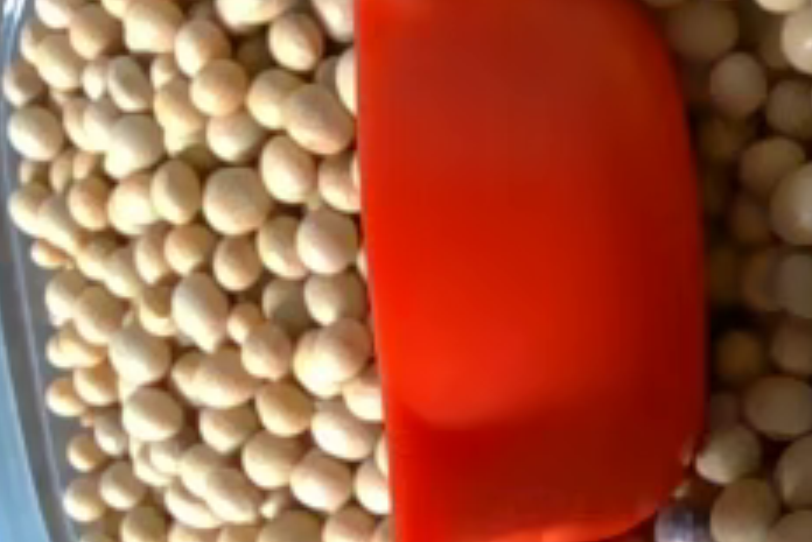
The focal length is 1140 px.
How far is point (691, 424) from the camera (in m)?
0.10
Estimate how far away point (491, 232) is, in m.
0.10
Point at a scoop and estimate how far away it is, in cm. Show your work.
Pixel: (526, 162)
Edge pixels: (382, 378), (700, 352)
Span in pixels = √((700 − 382)² + (378 − 352)²) = 319 px
Actual span ≈ 2.8 cm
Distance = focal length × actual span ÷ span in pixels = 1140 × 2.8 ÷ 319 = 10.0 cm
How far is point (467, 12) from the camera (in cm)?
10.0
